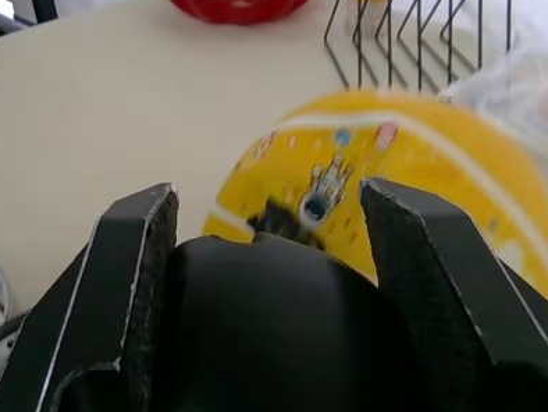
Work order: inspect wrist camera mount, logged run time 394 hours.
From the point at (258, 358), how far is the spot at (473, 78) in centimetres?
Just about 47.5cm.
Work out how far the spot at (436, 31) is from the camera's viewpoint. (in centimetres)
About 71.6cm from the camera.
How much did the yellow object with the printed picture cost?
Can't tell from the photo.
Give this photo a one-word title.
Gripper
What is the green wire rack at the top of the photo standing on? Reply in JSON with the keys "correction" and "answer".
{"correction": "The wire rack is black, not green.", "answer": "a pale tabletop"}
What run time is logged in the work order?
394 hours
